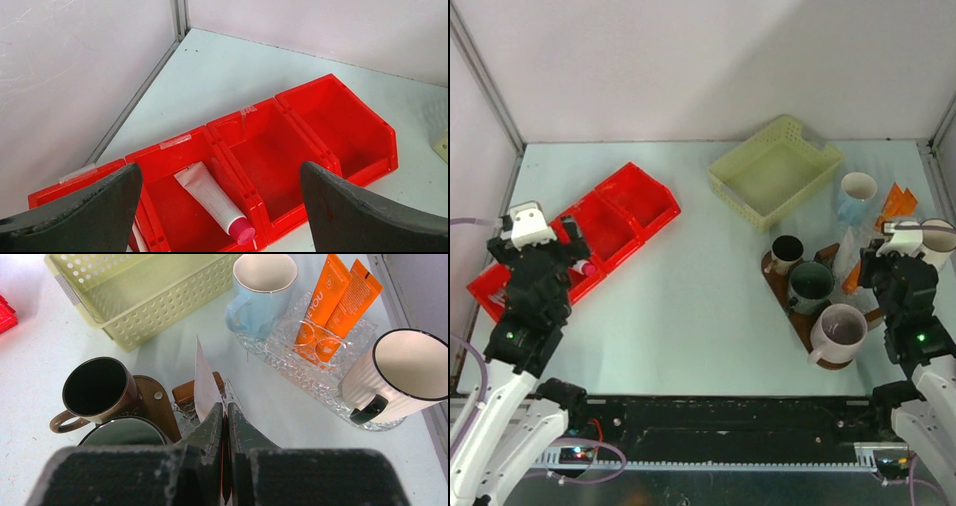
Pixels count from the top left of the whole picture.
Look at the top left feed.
Before grasping the red bin at x=333, y=118, does the gripper need to go left? Yes or no?
=> no
Please estimate how far the white toothpaste tube at x=214, y=202 lies ahead of the gripper tips along its pointing axis. Give it in inches.
=> 3.4 in
Forward distance along the gripper's pointing direction, fingertips to the red bin at x=333, y=118? Give it in inches.
=> 10.1 in
